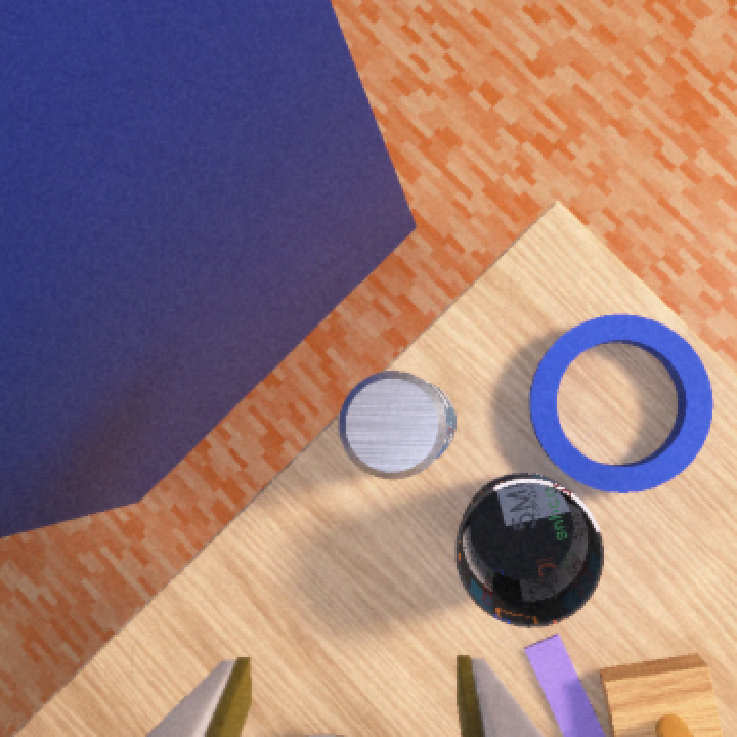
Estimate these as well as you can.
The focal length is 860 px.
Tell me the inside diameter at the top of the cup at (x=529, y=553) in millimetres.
Approx. 72 mm
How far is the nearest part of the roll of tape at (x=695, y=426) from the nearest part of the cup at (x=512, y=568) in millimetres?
Approx. 8 mm
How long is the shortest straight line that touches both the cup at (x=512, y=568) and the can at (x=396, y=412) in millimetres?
Approx. 29 mm
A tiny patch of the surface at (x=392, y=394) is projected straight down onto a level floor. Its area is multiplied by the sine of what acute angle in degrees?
Approx. 90 degrees
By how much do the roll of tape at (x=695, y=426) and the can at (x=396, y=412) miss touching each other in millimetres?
Approx. 46 mm
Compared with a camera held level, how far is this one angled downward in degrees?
Approx. 82 degrees
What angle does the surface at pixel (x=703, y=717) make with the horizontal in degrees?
Approx. 0 degrees
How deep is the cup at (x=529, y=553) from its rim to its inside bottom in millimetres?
Approx. 97 mm
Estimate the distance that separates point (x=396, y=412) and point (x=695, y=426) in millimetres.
Approx. 199 mm
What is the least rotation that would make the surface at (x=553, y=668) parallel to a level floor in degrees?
Approx. 0 degrees
